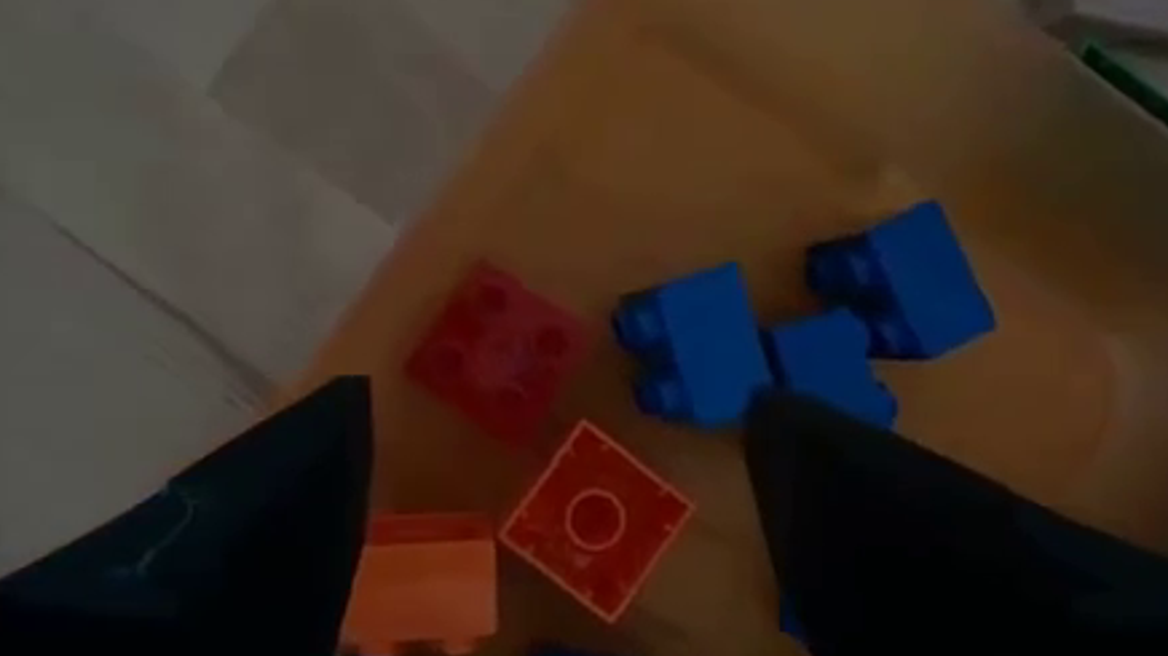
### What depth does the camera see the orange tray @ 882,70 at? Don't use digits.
Twenty centimetres.

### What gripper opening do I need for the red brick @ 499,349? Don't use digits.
Three centimetres.

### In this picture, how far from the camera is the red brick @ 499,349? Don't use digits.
Nineteen centimetres.

